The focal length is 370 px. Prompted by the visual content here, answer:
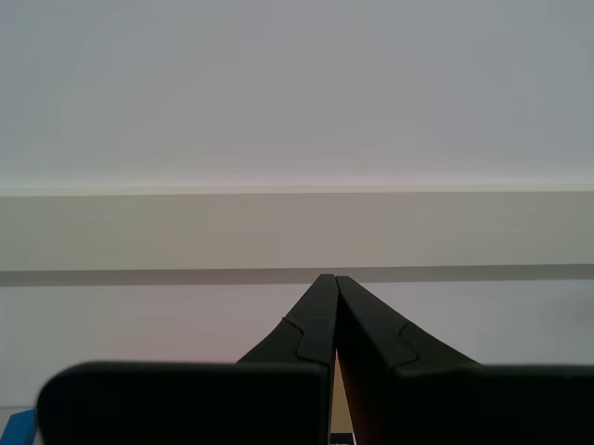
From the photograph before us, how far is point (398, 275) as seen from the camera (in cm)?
46.1

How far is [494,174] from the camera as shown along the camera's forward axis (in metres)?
0.424

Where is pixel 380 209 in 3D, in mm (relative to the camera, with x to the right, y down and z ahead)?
(97, -15, 431)

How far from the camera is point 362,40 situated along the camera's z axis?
1.219 ft

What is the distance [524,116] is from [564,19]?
94mm

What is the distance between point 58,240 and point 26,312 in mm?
122

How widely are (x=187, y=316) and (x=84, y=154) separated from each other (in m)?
0.236

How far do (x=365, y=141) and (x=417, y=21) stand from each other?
0.419 ft

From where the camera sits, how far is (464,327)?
486mm

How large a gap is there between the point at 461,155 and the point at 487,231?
99 mm

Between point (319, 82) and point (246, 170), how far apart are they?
0.415 feet

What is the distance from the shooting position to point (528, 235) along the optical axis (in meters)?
0.440

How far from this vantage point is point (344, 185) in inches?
16.94

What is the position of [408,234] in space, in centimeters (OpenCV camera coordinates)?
(13.5, 1.4, 44.1)

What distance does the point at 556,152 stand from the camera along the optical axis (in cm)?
41.5

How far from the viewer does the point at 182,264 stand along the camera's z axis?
459 millimetres

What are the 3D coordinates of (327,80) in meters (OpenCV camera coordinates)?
(0.032, -0.151, 0.387)

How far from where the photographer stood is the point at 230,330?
0.490m
